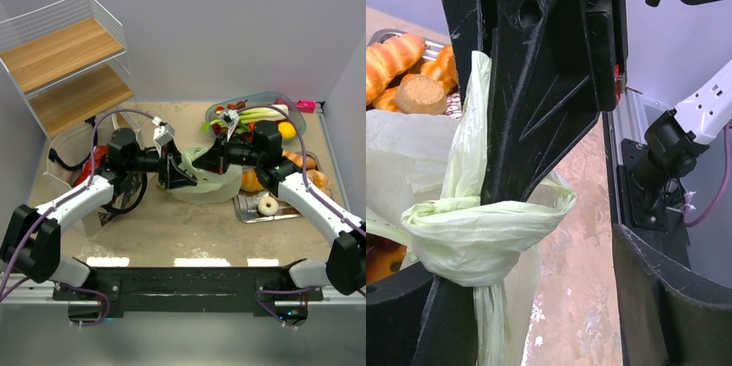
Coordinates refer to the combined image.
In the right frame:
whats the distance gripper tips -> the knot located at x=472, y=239 Approximately 2.8 in.
